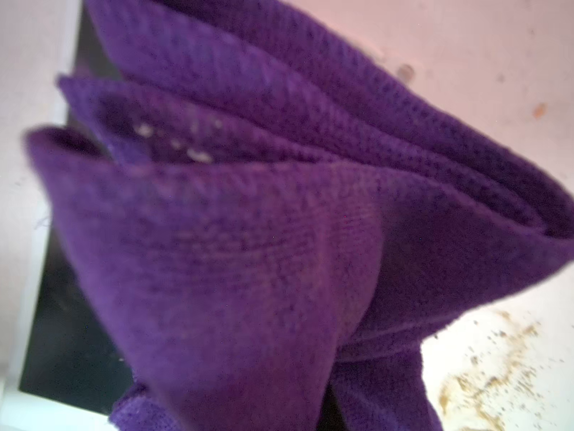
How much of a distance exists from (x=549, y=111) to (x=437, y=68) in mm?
67

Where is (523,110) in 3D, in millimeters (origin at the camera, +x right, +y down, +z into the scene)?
(127, -52, 123)

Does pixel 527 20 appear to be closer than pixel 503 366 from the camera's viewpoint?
Yes

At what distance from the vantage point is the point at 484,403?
0.158 m

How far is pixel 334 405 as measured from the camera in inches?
3.34

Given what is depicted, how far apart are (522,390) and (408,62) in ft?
0.693

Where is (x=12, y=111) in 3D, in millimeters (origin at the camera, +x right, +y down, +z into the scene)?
(-131, -47, 121)

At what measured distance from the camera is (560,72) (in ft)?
0.393

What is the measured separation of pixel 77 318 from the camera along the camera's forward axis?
5.49 inches

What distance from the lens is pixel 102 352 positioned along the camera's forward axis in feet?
0.471

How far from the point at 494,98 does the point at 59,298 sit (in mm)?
254

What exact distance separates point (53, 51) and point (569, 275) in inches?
11.93

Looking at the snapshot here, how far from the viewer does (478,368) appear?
0.502 ft

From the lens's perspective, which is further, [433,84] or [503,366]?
[503,366]

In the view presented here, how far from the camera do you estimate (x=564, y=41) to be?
4.61 inches

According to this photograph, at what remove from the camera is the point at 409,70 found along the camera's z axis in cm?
11.9

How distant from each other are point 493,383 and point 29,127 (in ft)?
0.993

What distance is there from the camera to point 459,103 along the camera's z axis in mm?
122

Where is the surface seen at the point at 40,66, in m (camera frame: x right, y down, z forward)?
(-0.115, -0.065, 0.117)

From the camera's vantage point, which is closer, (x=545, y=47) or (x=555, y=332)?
(x=545, y=47)

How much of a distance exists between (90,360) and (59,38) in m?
0.157
